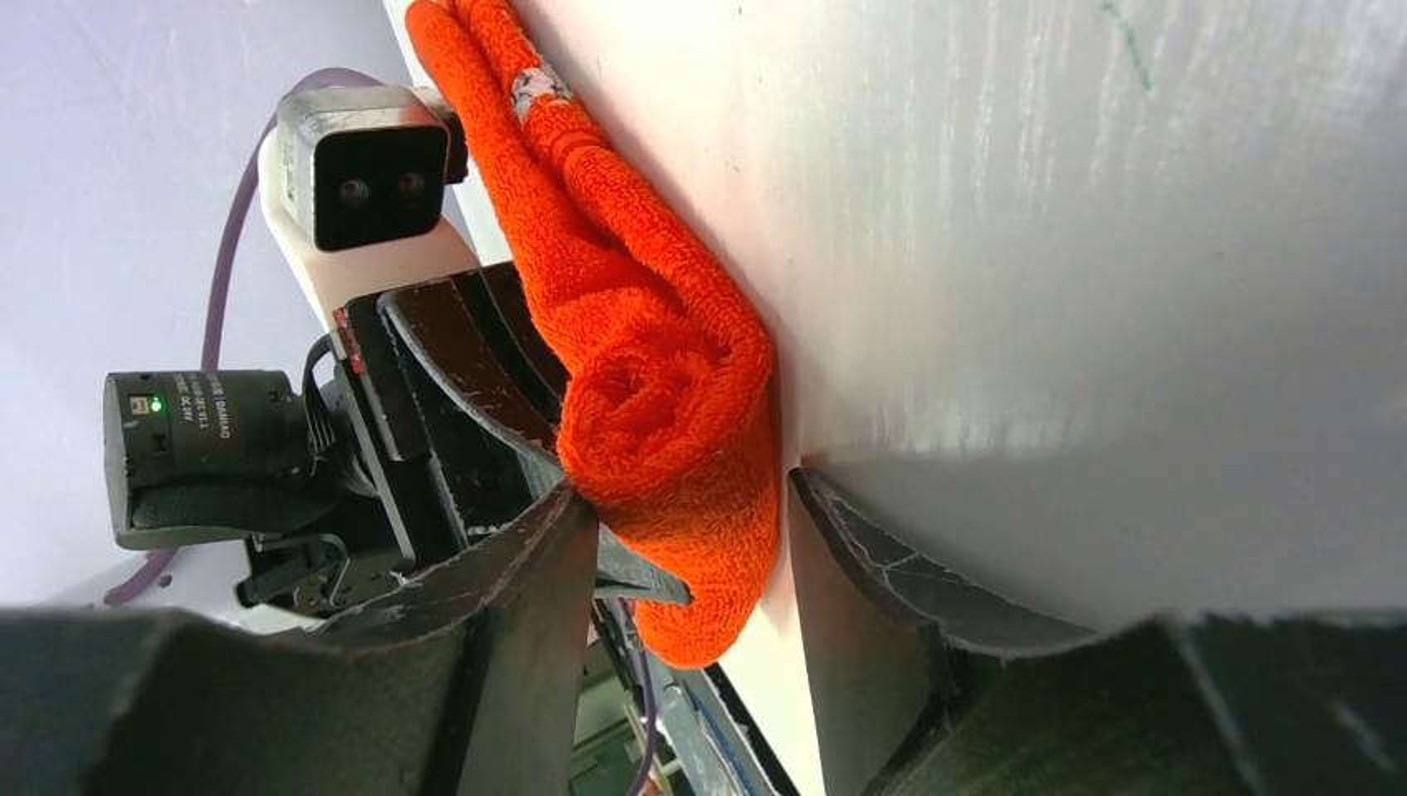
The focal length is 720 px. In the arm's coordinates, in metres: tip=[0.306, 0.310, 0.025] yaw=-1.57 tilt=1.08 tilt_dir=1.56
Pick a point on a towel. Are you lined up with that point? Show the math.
Towel: pixel (647, 322)
Where the gripper would land if it went straight down: (776, 443)
Error right in the image ≈ -0.024 m
Error up in the image ≈ 0.024 m
Image right, in the arm's axes = (cos(yaw), sin(yaw)) = (cos(-1.57), sin(-1.57)) = (0.001, -1.000)
Image up, in the arm's axes = (-sin(yaw), cos(yaw)) = (1.000, 0.001)
Move = error right × image right + error up × image up = -0.024 × (0.001, -1.000) + 0.024 × (1.000, 0.001) = (0.024, 0.024) m
New position = tip + move = (0.306, 0.310) + (0.024, 0.024) = (0.330, 0.334) m
Length of the move = √(0.024² + 0.024²) = 0.034 m
Lined up (within 0.02 m)? 0.034 ≥ 0.02, so no
